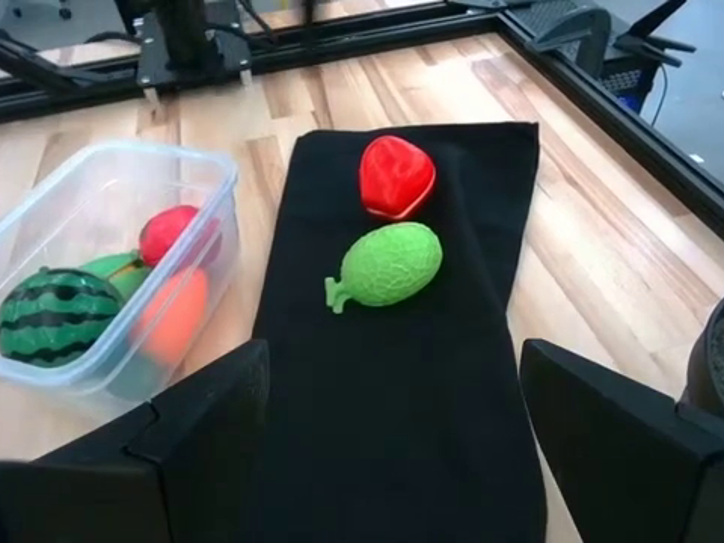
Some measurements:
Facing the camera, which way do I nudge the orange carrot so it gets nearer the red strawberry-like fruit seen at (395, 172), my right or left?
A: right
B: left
B: left
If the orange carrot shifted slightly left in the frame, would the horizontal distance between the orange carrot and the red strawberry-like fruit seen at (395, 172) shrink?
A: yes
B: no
B: no
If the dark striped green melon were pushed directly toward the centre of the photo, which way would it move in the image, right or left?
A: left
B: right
B: right
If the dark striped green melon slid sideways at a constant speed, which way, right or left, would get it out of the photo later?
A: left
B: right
B: right
